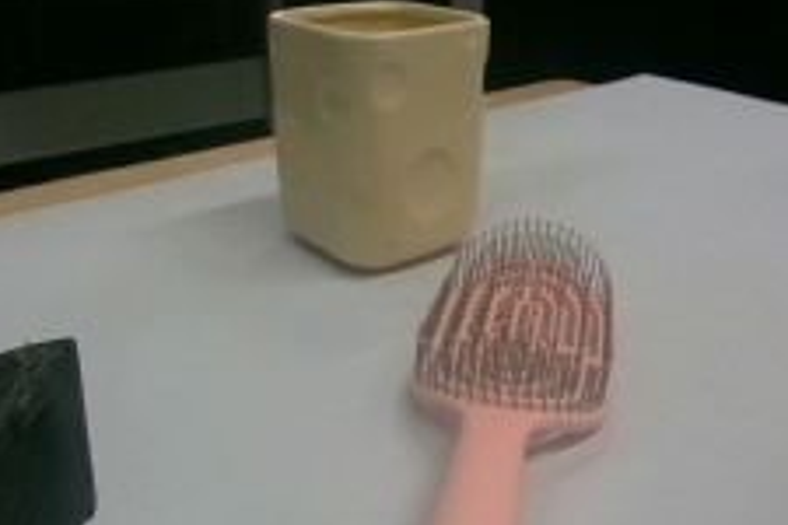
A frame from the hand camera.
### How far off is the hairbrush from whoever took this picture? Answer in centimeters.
27.6

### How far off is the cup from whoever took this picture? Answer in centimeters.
31.0

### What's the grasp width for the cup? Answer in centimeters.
9.7

